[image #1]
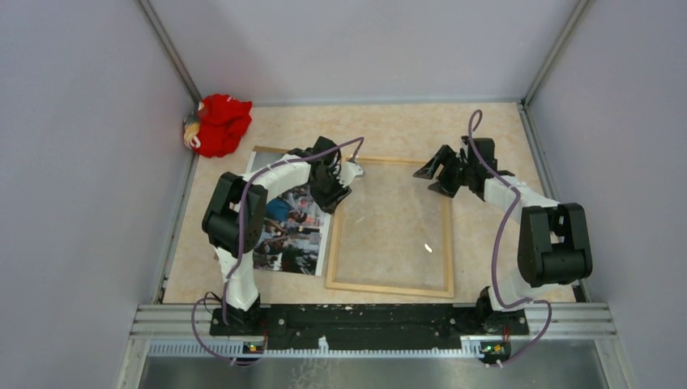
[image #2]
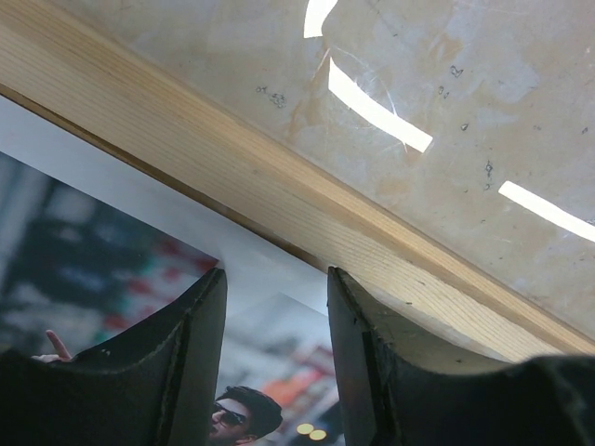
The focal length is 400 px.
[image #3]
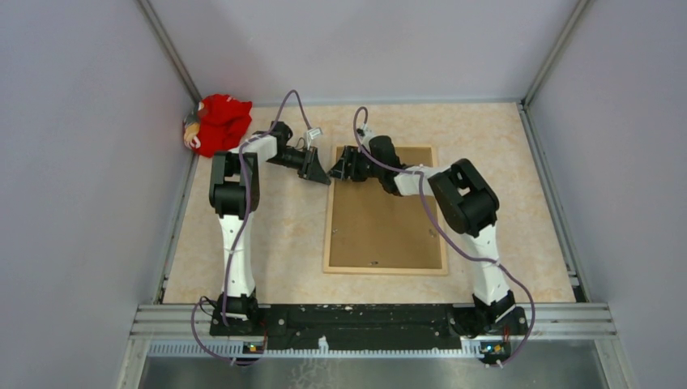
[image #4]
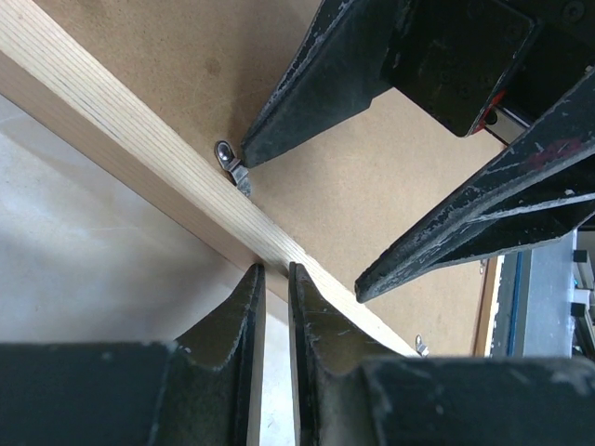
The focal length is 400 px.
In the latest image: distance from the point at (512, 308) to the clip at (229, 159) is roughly 48.0 cm
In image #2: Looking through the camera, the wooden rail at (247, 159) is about 12.2 cm away.
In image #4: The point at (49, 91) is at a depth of 8.8 cm.
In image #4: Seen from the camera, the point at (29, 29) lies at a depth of 8.3 cm.
